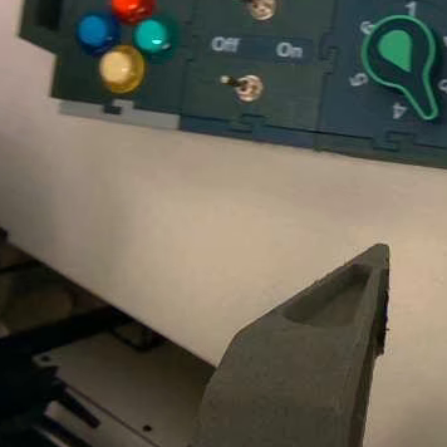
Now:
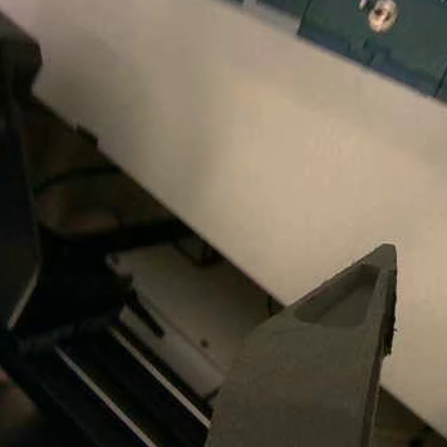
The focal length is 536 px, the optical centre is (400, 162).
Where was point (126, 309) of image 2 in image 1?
[53, 404]
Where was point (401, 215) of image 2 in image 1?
[312, 252]
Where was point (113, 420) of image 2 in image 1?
out of view
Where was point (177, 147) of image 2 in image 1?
[88, 226]
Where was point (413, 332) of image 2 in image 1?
hidden
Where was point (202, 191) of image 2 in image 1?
[118, 265]
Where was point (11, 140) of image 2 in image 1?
out of view
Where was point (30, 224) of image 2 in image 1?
out of view
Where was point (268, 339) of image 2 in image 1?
on the gripper
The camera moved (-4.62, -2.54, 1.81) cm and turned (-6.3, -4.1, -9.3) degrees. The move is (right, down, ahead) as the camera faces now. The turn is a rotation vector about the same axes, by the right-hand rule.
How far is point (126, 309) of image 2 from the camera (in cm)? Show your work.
In image 1: (53, 404)
Lens distortion: too large to triangulate
Estimated depth ~ 50.4 cm
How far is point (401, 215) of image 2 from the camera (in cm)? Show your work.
In image 1: (312, 252)
Lens distortion: small
Without the rotation = (312, 252) rotated by (6.3, 4.1, 9.3) degrees = (343, 180)
Disparity in x = 343 - 401 = -58 px
Pixels from centre = 343 - 400 = -57 px
Depth = (focal length * move right - pixels from centre * move ahead) / disparity = (536 * (-4.62) - (-57) * 1.81) / (-58) = (-2476.32 - (-103.17)) / (-58) = -2373.15 / (-58) = 40.9 cm
